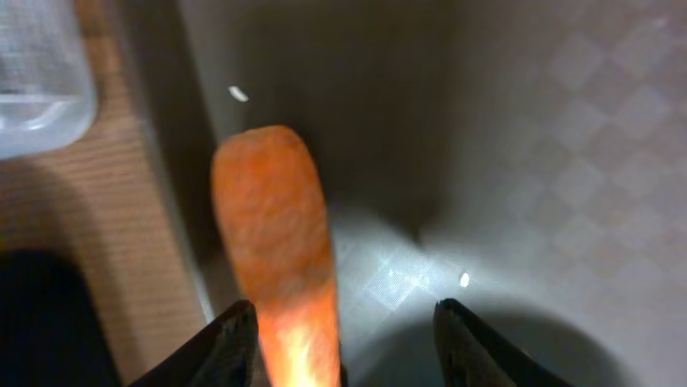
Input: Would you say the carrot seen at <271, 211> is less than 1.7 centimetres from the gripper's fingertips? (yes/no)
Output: no
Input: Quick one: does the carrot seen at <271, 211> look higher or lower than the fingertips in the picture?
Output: higher
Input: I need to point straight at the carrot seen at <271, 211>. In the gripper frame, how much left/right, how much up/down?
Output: 1.8 centimetres to the left, 3.0 centimetres up
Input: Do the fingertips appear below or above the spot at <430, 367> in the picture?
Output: above
